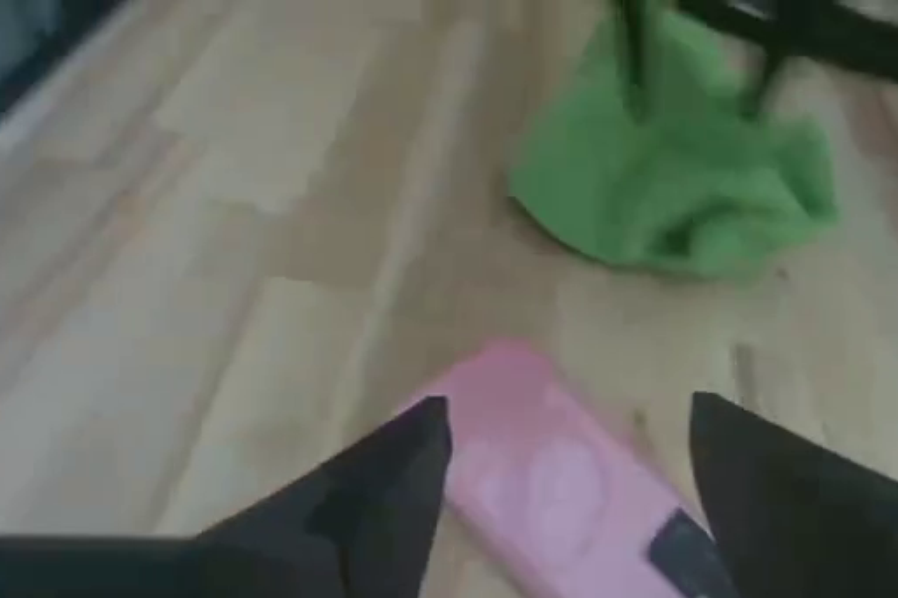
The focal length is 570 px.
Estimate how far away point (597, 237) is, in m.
0.29
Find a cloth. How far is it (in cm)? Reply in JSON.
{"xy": [677, 156], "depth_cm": 26.9}
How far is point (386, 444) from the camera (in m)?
0.08
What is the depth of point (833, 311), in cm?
32.0
